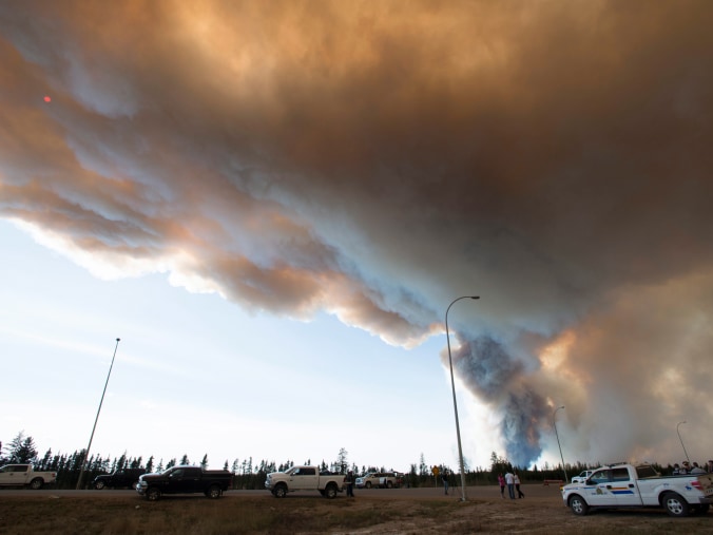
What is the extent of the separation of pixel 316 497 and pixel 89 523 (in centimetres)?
1625

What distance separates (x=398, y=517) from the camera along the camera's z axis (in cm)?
1963

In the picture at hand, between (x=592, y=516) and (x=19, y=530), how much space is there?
23.5 m

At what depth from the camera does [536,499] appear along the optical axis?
26510 millimetres

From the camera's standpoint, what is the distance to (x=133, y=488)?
115 feet

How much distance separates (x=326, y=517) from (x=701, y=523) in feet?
49.4

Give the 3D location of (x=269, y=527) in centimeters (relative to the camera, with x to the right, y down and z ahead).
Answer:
(-372, 1127, 1675)

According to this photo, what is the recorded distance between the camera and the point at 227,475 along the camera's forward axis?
88.7ft

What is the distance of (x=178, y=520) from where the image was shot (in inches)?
680

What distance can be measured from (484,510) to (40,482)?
36.0 meters

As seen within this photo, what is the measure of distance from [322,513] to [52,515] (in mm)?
12764

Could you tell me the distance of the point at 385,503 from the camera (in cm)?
2512

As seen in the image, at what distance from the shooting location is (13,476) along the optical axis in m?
31.7

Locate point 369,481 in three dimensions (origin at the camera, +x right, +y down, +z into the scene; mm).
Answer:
(1729, 28059, 50377)

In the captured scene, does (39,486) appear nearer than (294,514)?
No

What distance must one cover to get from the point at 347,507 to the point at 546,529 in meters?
12.9

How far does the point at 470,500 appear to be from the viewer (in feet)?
83.8

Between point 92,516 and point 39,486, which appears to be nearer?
point 92,516

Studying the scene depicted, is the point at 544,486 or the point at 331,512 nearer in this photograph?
the point at 331,512

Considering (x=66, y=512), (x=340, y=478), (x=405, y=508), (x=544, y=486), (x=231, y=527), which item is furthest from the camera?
(x=544, y=486)

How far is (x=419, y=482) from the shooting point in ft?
230

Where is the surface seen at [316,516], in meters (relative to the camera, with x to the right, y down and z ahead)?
(-1.98, 12.68, 19.62)

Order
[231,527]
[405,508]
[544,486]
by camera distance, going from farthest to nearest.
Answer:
[544,486], [405,508], [231,527]
